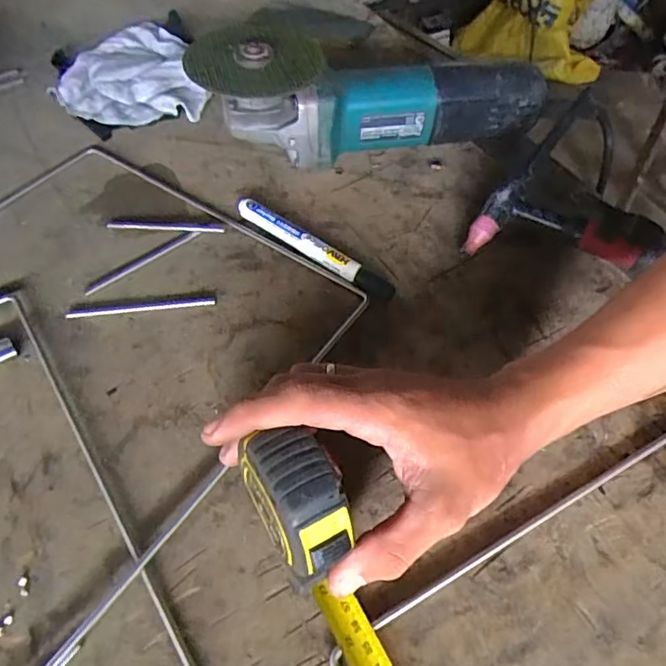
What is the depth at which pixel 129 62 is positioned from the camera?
0.525m

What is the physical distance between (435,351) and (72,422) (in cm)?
22.9

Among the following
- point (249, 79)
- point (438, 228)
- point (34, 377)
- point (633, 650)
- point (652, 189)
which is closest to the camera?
point (633, 650)

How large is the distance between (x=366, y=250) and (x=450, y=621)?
0.829 feet

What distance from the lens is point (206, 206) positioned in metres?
0.444

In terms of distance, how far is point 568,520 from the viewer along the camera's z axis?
29.3 centimetres

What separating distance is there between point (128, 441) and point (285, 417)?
12.7 centimetres

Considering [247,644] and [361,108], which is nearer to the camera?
[247,644]

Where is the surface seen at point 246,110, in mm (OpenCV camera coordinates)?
(-65, -168, 416)

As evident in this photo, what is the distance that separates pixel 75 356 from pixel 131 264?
8.3cm

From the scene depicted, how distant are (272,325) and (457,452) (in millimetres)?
163

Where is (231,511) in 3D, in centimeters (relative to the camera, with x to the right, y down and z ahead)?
(-5.5, 9.7, 29.8)

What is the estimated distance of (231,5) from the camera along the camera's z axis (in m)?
0.645

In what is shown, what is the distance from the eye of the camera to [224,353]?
0.360 metres

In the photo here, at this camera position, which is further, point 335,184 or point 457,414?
point 335,184

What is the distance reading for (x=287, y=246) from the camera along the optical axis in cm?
41.3

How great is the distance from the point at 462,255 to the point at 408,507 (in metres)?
0.217

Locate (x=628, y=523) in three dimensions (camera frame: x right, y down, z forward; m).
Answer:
(0.158, 0.102, 0.294)

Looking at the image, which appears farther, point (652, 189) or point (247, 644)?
point (652, 189)

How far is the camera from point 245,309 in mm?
381

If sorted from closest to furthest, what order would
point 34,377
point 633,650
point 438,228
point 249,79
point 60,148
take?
point 633,650, point 34,377, point 249,79, point 438,228, point 60,148

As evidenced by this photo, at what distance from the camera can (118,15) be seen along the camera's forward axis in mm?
696

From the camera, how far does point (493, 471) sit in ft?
0.876
